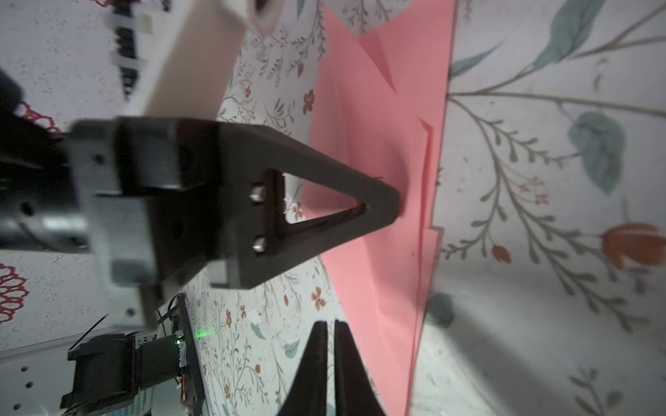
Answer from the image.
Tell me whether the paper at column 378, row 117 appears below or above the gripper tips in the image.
above
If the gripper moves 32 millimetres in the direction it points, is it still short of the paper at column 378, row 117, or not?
yep
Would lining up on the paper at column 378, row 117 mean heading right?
yep
